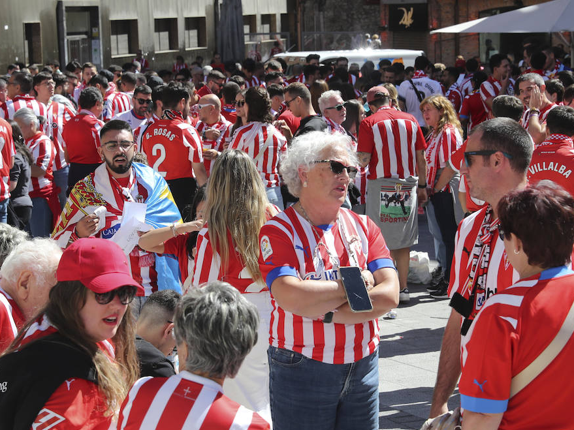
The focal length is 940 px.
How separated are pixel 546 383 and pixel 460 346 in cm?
84

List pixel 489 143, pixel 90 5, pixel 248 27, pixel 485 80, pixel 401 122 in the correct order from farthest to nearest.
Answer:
1. pixel 248 27
2. pixel 90 5
3. pixel 485 80
4. pixel 401 122
5. pixel 489 143

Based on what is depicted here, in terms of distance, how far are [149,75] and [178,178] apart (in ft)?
29.7

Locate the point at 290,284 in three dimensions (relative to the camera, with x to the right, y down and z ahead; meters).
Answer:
(0.02, 0.27, 3.66)

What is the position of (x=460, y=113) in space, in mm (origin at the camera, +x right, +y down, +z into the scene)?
(2541, -1495, 13767)

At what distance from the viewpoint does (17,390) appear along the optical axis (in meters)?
2.86

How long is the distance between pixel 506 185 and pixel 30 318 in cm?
184

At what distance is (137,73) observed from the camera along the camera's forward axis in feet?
47.4

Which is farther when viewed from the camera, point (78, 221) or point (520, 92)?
point (520, 92)

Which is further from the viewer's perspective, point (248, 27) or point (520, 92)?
point (248, 27)

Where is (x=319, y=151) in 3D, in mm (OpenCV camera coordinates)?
(136, -264, 3901)

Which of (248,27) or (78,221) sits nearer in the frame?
(78,221)

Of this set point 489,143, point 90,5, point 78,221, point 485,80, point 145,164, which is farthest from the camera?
point 90,5

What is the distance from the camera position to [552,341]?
2.79 metres

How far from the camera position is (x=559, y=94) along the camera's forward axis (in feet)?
32.5

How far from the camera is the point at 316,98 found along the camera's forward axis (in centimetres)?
1282

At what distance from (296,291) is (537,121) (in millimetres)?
5166

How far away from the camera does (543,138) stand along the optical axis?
8268 mm

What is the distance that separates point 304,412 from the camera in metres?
3.73

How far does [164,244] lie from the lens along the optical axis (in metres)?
5.83

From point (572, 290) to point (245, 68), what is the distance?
53.7 feet

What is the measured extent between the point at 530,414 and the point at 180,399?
41.5 inches

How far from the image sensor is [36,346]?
292 cm
